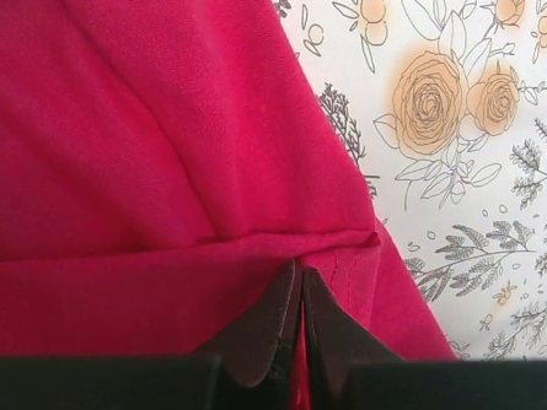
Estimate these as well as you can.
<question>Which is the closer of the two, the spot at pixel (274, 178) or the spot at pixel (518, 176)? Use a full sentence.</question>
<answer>The spot at pixel (274, 178) and the spot at pixel (518, 176) differ in depth, and the closer of them is the spot at pixel (274, 178).</answer>
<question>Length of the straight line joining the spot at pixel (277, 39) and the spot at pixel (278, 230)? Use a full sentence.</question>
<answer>The Euclidean distance from the spot at pixel (277, 39) to the spot at pixel (278, 230) measures 5.5 centimeters.</answer>
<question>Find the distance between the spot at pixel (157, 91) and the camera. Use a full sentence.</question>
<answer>The distance between the lens and the spot at pixel (157, 91) is 11.8 centimeters.</answer>
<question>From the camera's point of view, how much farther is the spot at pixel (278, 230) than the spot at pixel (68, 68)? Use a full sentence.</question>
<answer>The depth of the spot at pixel (278, 230) exceeds that of the spot at pixel (68, 68) by 3.9 centimeters.</answer>
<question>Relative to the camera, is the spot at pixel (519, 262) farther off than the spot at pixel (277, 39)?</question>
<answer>Yes.</answer>
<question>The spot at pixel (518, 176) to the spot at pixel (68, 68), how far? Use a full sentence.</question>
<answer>The segment joining the spot at pixel (518, 176) and the spot at pixel (68, 68) has a length of 19.3 centimeters.</answer>
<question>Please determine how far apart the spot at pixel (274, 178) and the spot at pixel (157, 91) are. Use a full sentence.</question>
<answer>The 3D distance between the spot at pixel (274, 178) and the spot at pixel (157, 91) comes to 4.3 centimeters.</answer>
